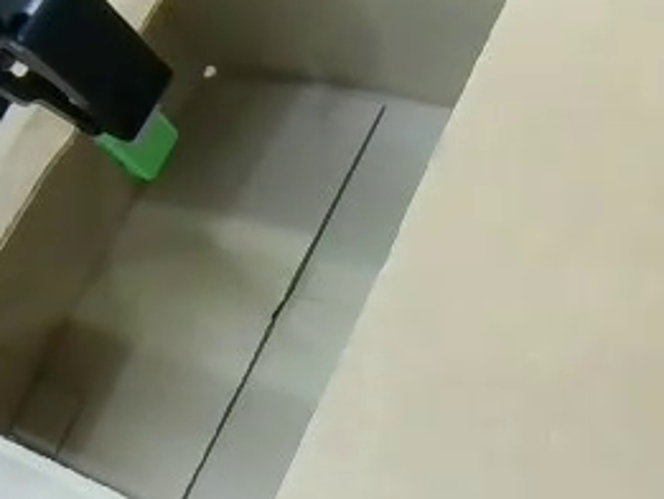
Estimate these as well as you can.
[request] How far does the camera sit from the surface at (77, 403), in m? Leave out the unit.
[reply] 0.463
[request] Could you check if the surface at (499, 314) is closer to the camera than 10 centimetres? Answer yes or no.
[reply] no
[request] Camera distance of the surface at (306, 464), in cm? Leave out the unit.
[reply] 25.8
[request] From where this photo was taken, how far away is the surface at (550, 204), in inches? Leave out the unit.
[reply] 11.2
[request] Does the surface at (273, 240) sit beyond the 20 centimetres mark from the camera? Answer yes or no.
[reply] yes
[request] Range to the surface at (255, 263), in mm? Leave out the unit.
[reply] 466
